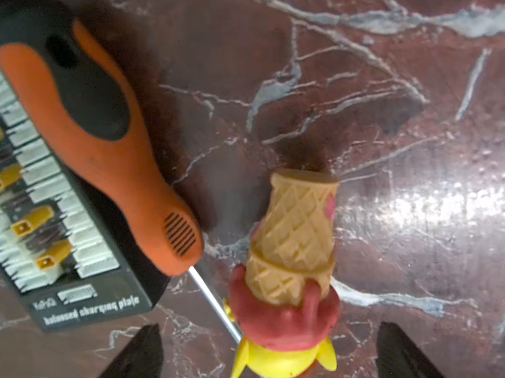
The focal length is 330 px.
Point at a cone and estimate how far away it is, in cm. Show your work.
Pixel: (293, 239)
Opposite edges: (256, 232), (332, 245)
Size in pixels = sqrt((332 - 256)^2 + (245 - 232)^2) = 77 px
True size ≈ 2.6 cm
Distance from the camera = focal length * true size / size in pixels = 330 * 2.6 / 77 = 11.1 cm
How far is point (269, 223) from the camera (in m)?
0.111
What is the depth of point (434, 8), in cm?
9.9
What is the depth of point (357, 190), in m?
0.124
